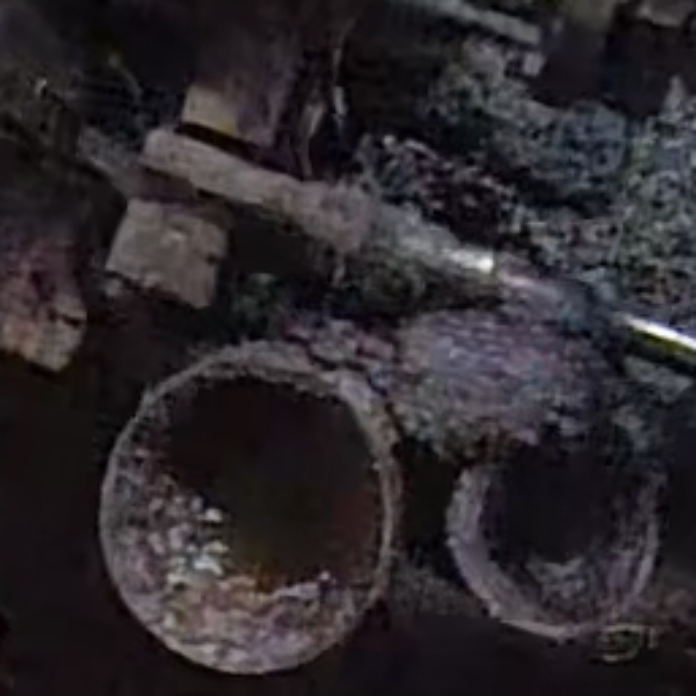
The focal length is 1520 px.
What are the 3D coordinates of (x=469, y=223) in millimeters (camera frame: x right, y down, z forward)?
(55, -56, 695)

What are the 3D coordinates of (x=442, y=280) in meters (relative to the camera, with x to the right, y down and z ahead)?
(0.035, -0.025, 0.567)

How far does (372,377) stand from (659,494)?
0.127 meters

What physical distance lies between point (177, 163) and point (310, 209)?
54 millimetres

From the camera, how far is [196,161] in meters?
0.573

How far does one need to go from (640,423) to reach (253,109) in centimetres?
19.1

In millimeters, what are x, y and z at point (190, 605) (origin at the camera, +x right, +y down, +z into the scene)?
(-64, 104, 610)

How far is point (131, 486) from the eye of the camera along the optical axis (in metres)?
0.603

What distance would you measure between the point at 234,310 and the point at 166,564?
0.355 ft

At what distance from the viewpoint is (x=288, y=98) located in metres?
0.595

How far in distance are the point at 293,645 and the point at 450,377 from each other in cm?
12.8

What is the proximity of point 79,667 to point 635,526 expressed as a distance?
0.767 meters

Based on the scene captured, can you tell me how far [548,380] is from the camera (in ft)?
1.851

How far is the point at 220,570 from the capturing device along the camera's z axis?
2.035 feet

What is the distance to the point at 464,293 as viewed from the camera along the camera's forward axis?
570 mm

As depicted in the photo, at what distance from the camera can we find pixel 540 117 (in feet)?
2.230

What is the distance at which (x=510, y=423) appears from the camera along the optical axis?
0.571m

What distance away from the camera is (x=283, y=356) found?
1.894 feet
